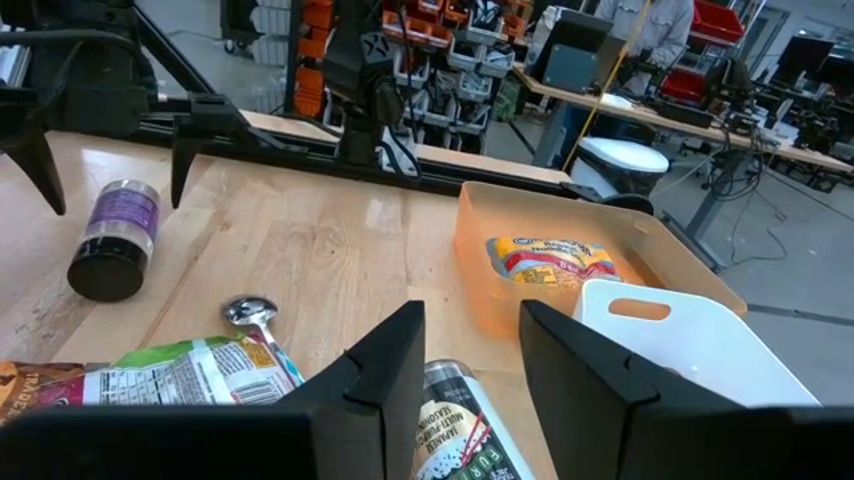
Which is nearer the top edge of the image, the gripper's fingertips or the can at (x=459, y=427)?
the gripper's fingertips

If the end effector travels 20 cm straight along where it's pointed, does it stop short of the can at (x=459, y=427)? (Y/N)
N

